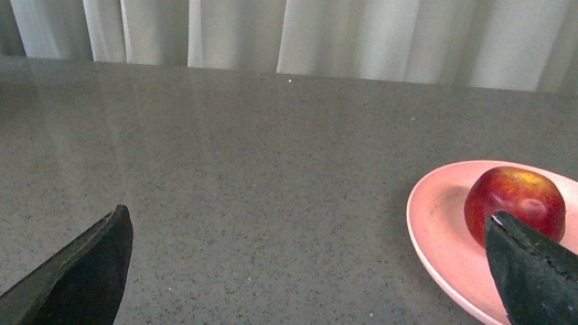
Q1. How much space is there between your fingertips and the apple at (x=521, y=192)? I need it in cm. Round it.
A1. approx 35cm

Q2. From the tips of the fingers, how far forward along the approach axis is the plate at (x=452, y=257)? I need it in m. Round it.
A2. The plate at (x=452, y=257): 0.21m.

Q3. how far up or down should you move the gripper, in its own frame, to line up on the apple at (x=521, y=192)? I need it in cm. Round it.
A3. The gripper should go 16cm down.

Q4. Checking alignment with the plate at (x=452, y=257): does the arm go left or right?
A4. The plate at (x=452, y=257)? right.

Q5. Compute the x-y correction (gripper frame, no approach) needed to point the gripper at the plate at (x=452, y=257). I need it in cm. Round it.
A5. Move 16cm to the right and 23cm down.

